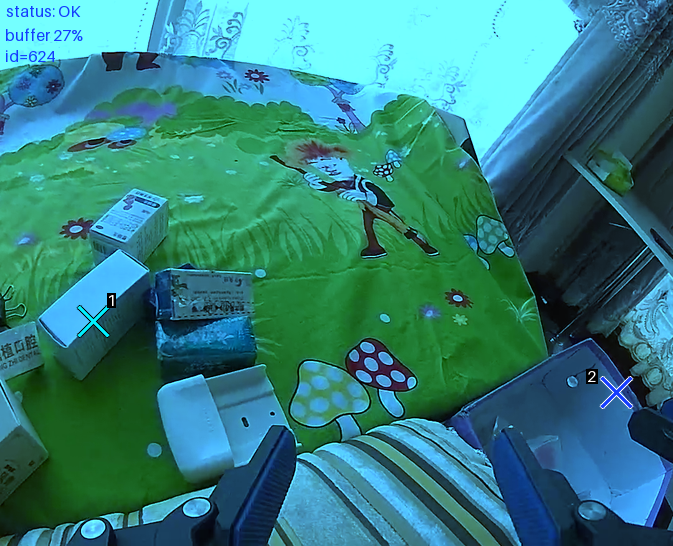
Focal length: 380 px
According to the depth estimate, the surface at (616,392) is 16 in from the camera.
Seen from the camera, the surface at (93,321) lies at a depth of 8 in.
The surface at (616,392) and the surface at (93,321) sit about 24 in from each other.
